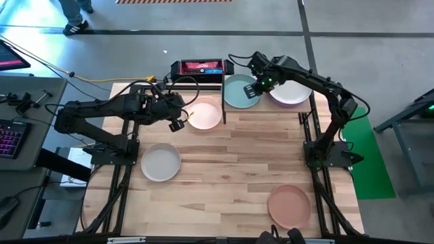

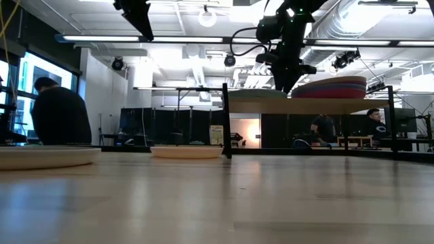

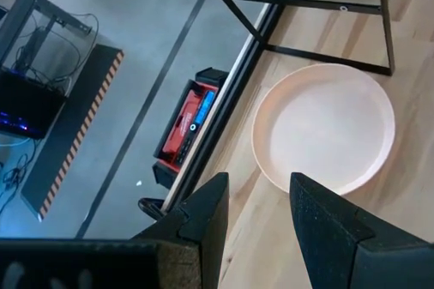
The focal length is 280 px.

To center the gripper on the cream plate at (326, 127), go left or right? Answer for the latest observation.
right
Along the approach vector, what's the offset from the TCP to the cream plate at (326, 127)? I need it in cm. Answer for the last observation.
26.5 cm forward.
